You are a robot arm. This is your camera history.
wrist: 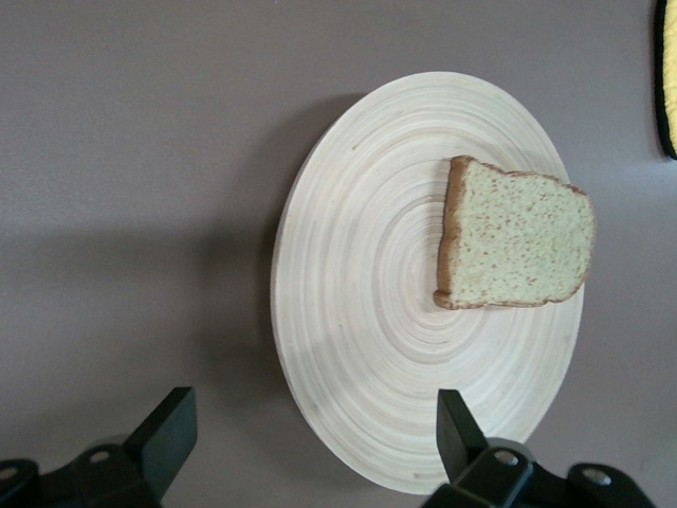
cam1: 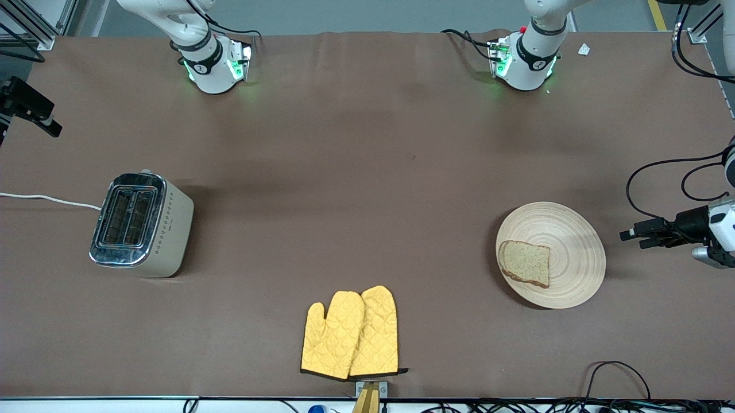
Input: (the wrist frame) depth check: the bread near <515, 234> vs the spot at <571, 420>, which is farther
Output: the spot at <571, 420>
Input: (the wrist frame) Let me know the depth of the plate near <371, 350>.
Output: around 0.291 meters
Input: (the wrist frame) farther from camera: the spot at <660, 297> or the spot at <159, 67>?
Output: the spot at <660, 297>
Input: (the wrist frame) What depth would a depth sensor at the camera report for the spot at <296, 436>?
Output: around 0.282 meters
